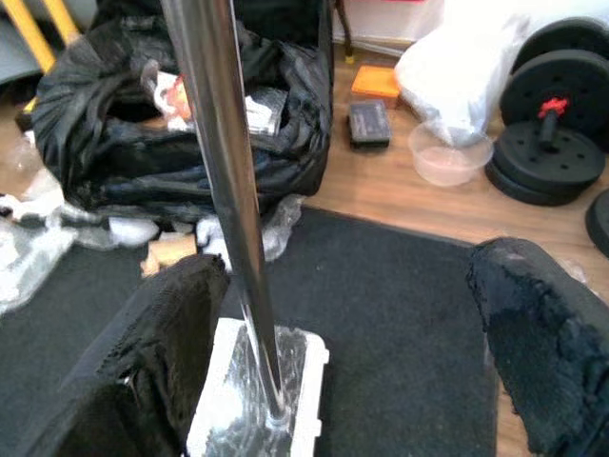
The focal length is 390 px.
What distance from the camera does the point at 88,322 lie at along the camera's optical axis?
2.020 ft

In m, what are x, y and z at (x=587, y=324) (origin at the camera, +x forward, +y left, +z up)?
(0.062, -0.045, -0.016)

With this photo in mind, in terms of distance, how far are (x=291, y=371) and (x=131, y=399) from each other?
453 millimetres

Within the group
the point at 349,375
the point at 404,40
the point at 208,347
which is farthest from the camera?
the point at 404,40

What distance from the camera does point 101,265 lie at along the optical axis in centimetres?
68.5

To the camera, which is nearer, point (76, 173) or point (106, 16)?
point (76, 173)

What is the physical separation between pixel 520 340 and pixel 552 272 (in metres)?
0.015

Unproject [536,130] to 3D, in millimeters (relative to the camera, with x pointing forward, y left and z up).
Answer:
(810, -486, 196)

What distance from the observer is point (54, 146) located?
0.618 metres

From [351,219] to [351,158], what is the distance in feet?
0.615

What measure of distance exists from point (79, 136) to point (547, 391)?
71.2 cm

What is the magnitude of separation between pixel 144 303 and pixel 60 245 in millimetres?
747

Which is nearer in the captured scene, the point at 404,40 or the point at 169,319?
the point at 169,319

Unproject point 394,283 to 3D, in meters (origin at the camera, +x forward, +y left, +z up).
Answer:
(0.645, -0.149, -0.098)

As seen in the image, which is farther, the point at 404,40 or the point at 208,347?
the point at 404,40

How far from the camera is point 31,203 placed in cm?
77.7

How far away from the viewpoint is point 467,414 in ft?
1.720

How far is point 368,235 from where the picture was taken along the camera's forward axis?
0.711 metres

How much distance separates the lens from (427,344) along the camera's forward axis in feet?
1.906

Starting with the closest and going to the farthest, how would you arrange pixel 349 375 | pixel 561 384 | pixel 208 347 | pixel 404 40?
pixel 561 384 → pixel 208 347 → pixel 349 375 → pixel 404 40

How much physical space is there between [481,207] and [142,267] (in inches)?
25.57

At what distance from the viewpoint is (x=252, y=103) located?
0.750m

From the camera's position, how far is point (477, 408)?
1.733ft
